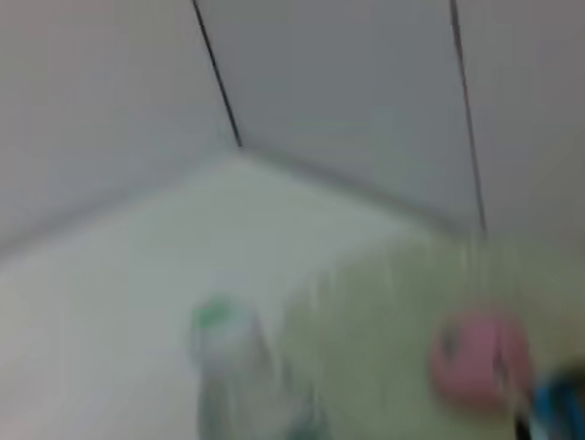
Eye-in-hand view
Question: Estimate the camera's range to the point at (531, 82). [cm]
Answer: Around 51.1 cm

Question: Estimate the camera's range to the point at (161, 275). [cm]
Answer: Around 70.7 cm

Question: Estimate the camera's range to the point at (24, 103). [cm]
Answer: Around 80.9 cm

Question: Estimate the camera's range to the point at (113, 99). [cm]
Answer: Around 85.4 cm

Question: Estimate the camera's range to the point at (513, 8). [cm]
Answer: Around 49.2 cm

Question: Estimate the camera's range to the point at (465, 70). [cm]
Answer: Around 55.7 cm

